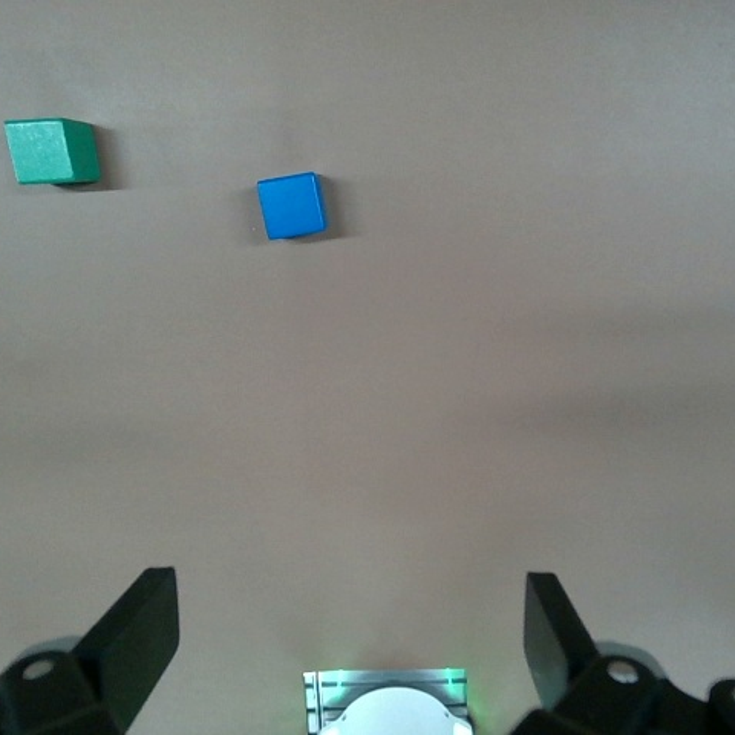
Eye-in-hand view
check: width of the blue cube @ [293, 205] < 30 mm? no
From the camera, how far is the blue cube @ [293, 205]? 19.9 in
